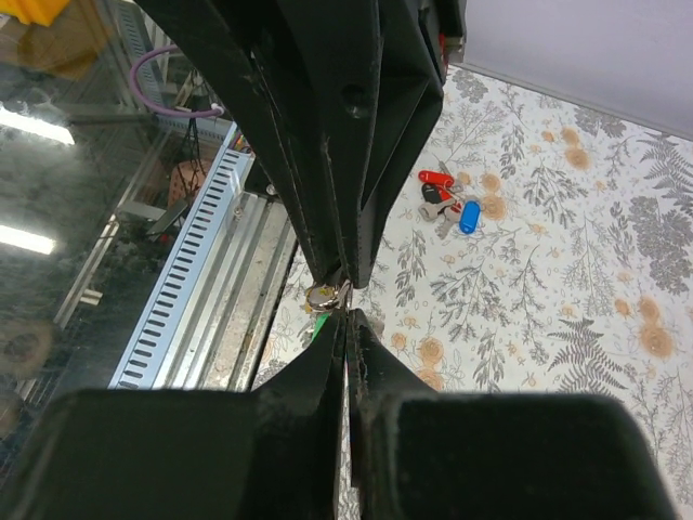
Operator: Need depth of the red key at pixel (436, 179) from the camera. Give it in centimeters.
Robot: The red key at pixel (436, 179) has a depth from the camera of 56.7 cm.
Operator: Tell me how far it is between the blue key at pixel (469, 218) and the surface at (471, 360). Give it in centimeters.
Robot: A string stretched from the blue key at pixel (469, 218) to the surface at (471, 360) would measure 18.3 cm.
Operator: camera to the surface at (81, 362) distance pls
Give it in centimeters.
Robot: The camera is separated from the surface at (81, 362) by 41.9 cm.
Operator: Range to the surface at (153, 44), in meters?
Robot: Measured from the camera, the surface at (153, 44) is 0.591 m away.
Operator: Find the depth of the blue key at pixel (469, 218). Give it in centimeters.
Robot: The camera is separated from the blue key at pixel (469, 218) by 55.0 cm.
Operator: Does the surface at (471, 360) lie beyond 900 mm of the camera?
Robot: no
